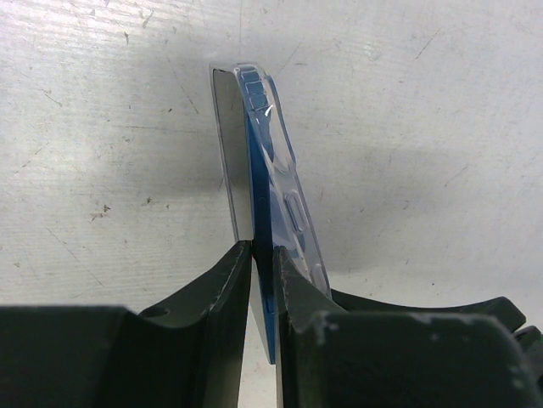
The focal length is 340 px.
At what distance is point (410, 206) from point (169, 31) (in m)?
0.19

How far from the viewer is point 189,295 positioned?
3.32 inches

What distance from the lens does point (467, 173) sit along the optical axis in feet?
0.81

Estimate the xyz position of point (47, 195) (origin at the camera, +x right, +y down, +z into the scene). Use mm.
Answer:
(-120, -7, 177)

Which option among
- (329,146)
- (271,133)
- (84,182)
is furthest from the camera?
(329,146)

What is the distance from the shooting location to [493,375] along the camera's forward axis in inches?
1.19

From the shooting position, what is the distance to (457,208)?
0.850 ft

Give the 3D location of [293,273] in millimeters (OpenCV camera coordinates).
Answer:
(7, 20, 102)

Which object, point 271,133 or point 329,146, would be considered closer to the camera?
point 271,133

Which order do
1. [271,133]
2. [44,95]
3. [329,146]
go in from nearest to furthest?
[271,133] → [44,95] → [329,146]

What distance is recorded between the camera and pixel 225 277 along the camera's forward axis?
9.8 cm

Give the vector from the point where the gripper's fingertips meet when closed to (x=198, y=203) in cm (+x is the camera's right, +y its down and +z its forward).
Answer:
(-3.8, -2.0, 5.2)

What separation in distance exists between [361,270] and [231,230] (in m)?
0.11

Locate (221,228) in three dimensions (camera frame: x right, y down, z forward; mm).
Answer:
(-30, 13, 213)

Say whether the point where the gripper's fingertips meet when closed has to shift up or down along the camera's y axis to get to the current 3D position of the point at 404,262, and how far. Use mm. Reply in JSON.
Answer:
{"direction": "down", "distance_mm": 27}

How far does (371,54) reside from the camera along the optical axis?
0.19 metres

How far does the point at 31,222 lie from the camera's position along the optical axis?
7.12 inches

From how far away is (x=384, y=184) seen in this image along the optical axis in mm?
232

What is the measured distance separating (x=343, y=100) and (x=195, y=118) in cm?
8.7

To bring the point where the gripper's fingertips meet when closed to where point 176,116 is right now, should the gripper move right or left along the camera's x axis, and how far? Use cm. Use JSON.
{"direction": "left", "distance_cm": 4.5}

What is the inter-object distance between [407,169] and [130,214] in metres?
0.18

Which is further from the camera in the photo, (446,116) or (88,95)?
(446,116)

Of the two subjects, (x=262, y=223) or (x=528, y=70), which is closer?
(x=262, y=223)

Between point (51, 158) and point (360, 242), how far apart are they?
0.20 m

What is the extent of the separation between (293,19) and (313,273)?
0.426 ft

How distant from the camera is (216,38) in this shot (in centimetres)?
16.8

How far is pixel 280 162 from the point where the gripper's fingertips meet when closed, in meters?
0.04
